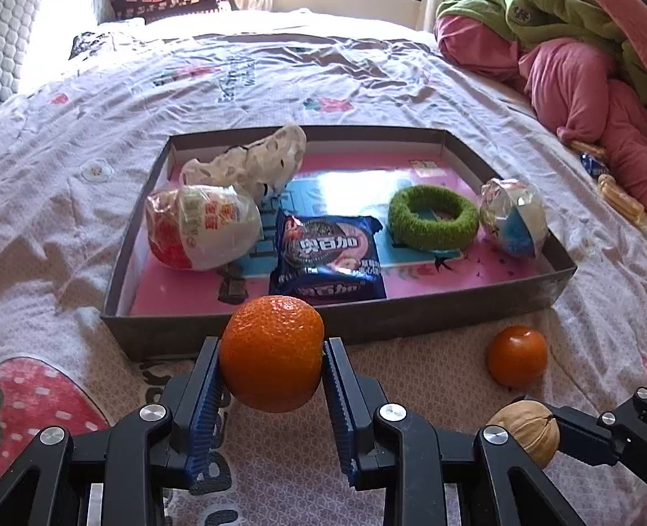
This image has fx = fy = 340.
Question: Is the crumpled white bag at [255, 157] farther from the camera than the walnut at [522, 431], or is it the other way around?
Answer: the crumpled white bag

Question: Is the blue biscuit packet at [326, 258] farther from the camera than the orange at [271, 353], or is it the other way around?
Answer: the blue biscuit packet

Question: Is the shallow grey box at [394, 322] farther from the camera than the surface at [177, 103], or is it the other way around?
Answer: the surface at [177, 103]

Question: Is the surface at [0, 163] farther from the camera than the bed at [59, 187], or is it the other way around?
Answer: the surface at [0, 163]

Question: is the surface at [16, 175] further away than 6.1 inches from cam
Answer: yes

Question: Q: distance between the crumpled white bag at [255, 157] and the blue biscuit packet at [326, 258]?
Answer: around 9.3 centimeters

